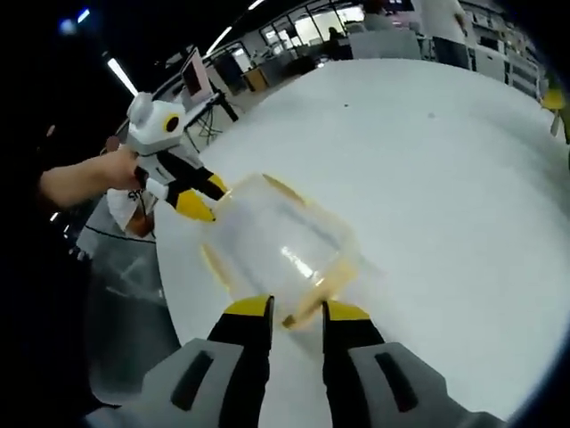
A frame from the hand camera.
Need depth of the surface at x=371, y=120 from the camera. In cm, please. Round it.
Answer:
roughly 33 cm
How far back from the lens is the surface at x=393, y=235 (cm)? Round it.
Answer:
roughly 19 cm
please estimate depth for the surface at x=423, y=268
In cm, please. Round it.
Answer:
roughly 16 cm
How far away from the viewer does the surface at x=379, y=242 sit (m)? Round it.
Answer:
roughly 0.19 m
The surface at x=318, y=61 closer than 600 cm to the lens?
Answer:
yes
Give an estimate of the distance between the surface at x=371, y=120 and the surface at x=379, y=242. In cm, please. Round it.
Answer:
roughly 27 cm
